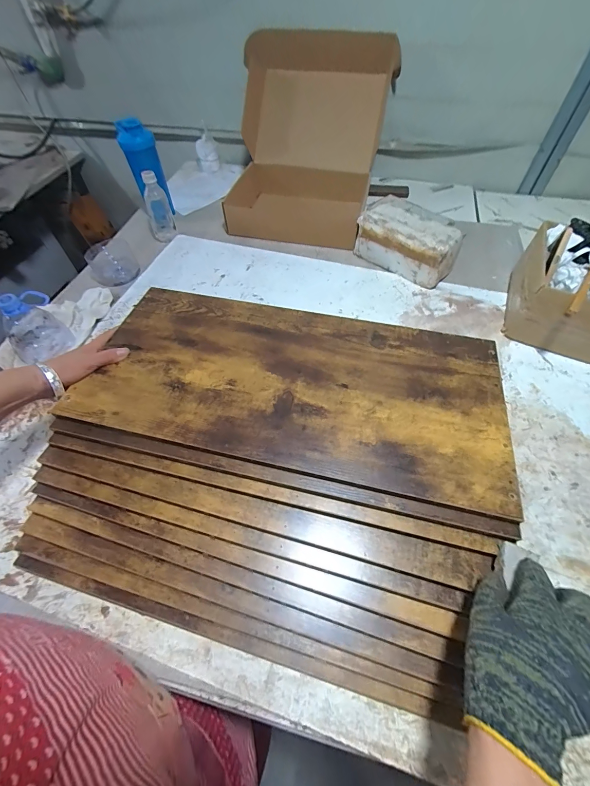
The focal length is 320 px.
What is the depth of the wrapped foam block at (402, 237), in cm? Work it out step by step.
Edge pixels: (358, 218), (455, 262)
Physical size: about 25.1 cm
Apparent size = sqrt((455 - 358)^2 + (262 - 218)^2) = 107 px
Distance from the camera = focal length * physical size / apparent size = 320 * 25.1 / 107 = 75.1 cm
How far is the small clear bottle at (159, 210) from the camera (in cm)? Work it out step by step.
Edge pixels: (150, 170), (165, 242)
Physical size: about 18.9 cm
Apparent size = sqrt((165 - 150)^2 + (242 - 170)^2) = 74 px
Distance from the camera = focal length * physical size / apparent size = 320 * 18.9 / 74 = 81.7 cm
